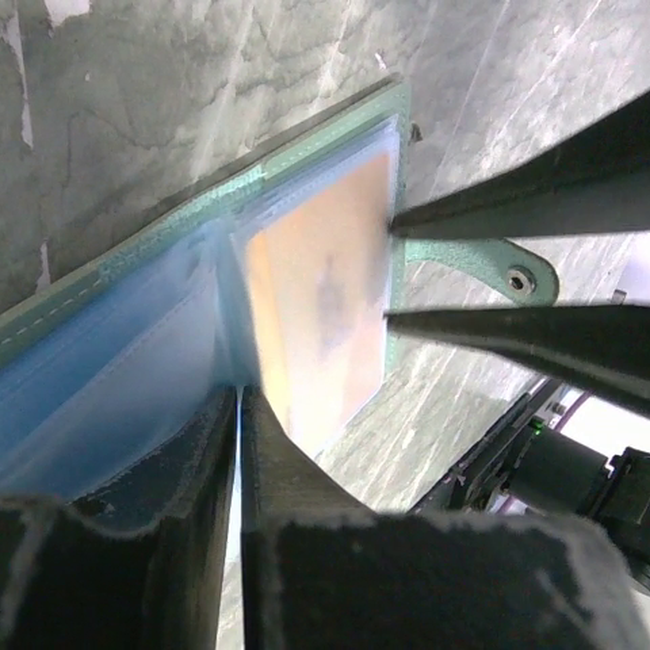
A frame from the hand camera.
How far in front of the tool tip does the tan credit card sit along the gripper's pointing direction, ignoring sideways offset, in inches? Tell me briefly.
Around 1.2 inches forward.
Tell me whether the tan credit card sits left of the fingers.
No
